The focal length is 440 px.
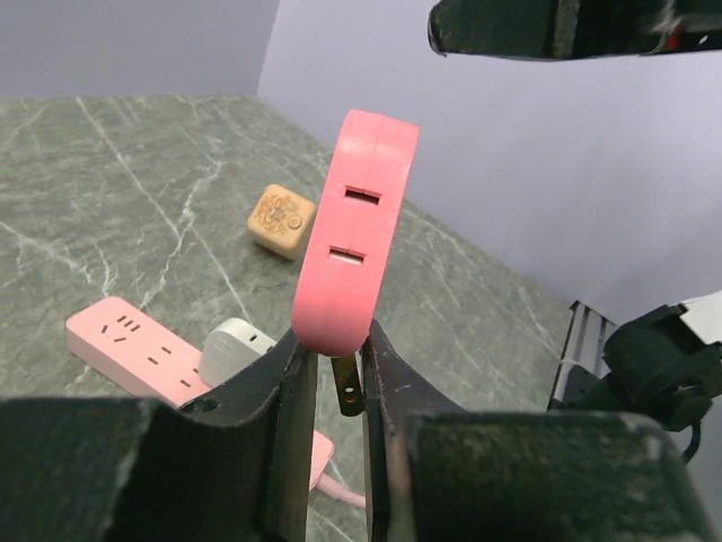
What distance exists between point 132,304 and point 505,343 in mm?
409

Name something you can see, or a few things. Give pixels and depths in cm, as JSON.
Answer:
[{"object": "tan cube", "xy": [280, 220], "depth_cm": 44.5}, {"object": "strip", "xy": [124, 339], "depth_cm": 30.4}, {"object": "white adapter", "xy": [231, 344], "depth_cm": 27.3}, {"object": "plug", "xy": [355, 225], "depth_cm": 8.9}]

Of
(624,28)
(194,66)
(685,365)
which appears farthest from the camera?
(194,66)

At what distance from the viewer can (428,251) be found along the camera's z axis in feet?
2.11

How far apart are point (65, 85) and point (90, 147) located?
0.14 metres

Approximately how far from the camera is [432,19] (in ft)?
0.51

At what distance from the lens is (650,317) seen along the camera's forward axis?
1.288 ft

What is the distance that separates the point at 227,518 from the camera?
4.0cm

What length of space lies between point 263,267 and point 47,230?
0.641 feet

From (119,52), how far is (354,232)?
67.9cm

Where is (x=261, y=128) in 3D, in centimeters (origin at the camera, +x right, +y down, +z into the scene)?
(-16.7, -24.7, 74.8)

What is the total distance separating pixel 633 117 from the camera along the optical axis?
578 mm

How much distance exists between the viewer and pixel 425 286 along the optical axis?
0.56 meters

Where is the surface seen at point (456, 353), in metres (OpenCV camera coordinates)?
(0.105, 0.087, 0.481)

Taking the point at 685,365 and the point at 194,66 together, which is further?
the point at 194,66

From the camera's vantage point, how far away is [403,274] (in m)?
0.57

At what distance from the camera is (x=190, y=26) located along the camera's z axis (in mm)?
666

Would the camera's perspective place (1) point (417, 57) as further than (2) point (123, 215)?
Yes
